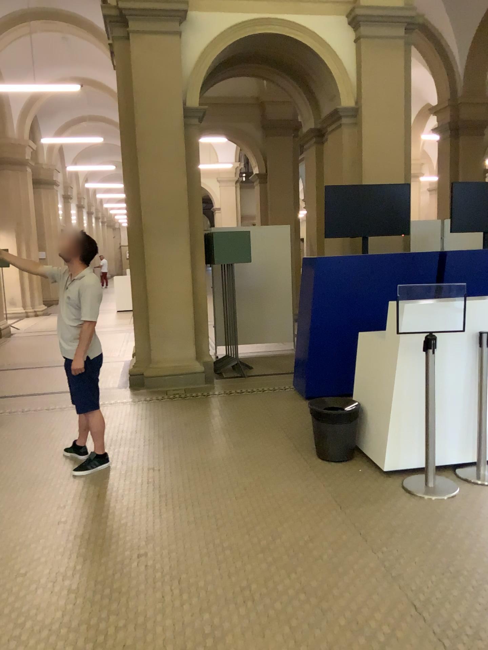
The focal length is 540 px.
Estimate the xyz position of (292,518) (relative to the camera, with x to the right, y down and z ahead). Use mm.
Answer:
(270, 1113, 3072)

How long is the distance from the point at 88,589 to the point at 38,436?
2.32 m

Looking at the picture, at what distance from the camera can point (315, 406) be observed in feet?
13.5

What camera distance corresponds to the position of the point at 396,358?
348cm

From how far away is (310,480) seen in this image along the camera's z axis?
358 cm

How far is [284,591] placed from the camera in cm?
241

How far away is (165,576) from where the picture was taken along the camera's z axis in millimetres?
2566

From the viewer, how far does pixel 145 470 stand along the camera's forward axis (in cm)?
386

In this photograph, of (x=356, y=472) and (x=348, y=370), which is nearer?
(x=356, y=472)

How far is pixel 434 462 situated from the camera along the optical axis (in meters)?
3.70

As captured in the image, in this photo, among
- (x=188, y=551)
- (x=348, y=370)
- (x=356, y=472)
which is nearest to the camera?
(x=188, y=551)

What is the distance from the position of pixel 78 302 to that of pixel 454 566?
2.79 metres

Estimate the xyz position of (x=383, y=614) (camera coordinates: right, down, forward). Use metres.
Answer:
(0.58, 1.22, 2.25)

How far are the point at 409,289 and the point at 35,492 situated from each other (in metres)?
2.78

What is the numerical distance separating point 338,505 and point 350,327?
1.39 meters

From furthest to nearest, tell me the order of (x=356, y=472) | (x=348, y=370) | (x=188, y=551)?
(x=348, y=370)
(x=356, y=472)
(x=188, y=551)

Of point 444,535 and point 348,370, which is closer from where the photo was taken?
point 444,535

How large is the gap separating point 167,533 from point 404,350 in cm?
183

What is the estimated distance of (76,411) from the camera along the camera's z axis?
152 inches

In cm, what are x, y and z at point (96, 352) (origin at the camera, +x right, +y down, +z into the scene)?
(-107, 22, 388)

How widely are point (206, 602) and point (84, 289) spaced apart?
7.28 feet

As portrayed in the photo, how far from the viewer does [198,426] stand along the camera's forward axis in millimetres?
4777
